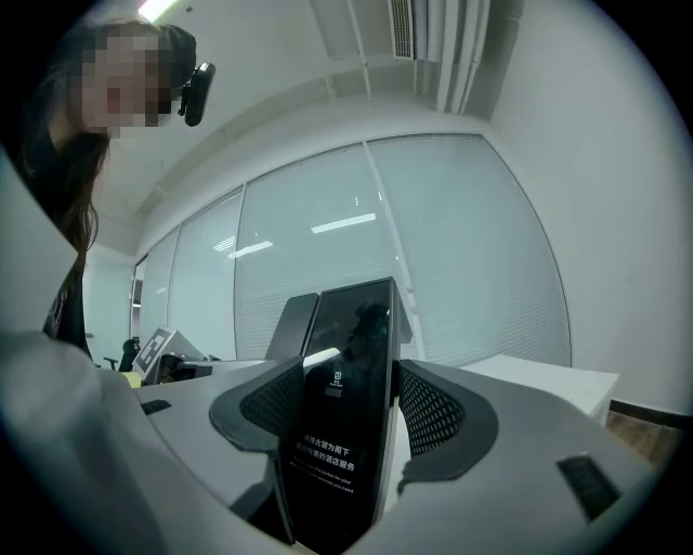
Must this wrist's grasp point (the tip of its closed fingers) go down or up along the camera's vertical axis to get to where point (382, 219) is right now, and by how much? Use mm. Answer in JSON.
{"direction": "up", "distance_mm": 382}

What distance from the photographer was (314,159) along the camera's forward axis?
1.100 meters

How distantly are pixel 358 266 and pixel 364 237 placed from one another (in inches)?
6.46

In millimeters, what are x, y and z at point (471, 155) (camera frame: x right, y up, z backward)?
(916, 907, -870)

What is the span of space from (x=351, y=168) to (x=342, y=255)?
653 millimetres

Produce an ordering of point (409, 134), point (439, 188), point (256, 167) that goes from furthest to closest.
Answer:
point (256, 167), point (409, 134), point (439, 188)

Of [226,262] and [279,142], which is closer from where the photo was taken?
[226,262]

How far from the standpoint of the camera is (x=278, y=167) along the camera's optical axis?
113.8 cm

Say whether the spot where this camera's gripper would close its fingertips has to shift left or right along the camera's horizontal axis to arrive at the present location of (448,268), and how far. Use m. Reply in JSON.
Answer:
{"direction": "right", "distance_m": 0.524}

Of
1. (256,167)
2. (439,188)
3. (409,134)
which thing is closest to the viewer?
(439,188)

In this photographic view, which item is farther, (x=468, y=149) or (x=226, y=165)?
(x=226, y=165)

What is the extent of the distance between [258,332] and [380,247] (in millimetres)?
846

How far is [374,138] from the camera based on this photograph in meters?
1.034

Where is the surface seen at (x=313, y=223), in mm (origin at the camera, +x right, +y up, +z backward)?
(-211, 328, -957)

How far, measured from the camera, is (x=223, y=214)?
1.161 metres

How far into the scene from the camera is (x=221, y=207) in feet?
3.912

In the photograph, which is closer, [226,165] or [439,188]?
[439,188]

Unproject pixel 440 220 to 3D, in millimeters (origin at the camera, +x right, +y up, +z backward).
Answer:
(518, 321, -822)

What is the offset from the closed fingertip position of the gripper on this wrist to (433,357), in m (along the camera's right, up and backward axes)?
(0.417, -0.328, -0.580)

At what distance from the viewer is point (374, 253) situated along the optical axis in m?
0.849

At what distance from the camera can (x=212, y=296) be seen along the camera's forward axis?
0.986 m

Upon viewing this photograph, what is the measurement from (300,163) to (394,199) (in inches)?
32.43

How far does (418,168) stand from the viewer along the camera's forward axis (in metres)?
0.925

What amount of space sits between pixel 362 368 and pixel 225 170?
7.005 feet

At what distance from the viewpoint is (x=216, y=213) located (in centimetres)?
119.5

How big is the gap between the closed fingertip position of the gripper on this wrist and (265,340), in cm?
92.0

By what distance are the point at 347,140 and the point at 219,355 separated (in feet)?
6.034
